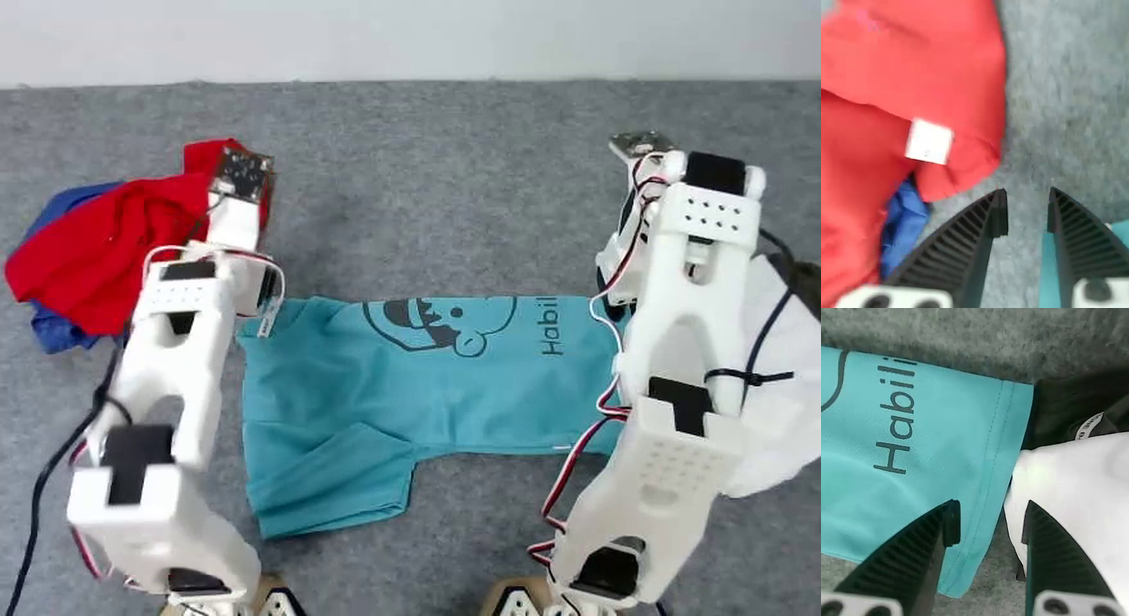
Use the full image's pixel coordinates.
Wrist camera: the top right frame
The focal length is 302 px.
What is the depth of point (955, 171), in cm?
16.0
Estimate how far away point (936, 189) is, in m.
0.159
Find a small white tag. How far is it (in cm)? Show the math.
Position in the image: (929, 141)
Edge pixels: (924, 161), (933, 124)
Size in pixels = sqrt((933 - 924)^2 + (161 - 124)^2) = 38 px
Real size ≈ 2.0 cm
Distance from the camera = focal length * real size / size in pixels = 302 * 2.0 / 38 = 15.9 cm
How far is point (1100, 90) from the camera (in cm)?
15.4
